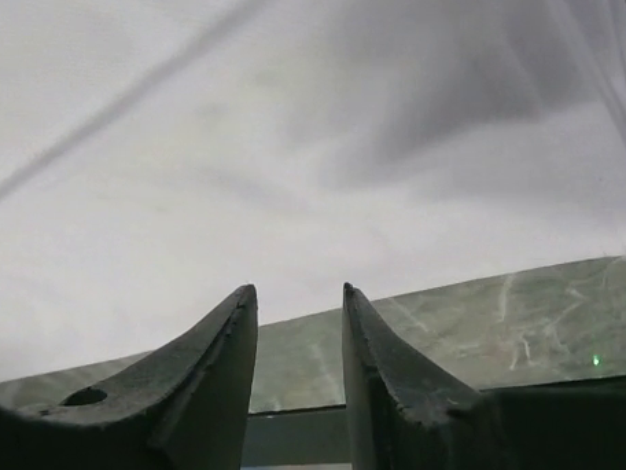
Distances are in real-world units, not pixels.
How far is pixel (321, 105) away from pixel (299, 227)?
59mm

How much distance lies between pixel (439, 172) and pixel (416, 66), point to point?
40mm

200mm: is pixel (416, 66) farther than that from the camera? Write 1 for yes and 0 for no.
0

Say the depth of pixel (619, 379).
274mm

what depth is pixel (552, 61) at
128mm

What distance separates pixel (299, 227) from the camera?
196mm

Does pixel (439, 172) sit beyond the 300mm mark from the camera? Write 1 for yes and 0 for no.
0

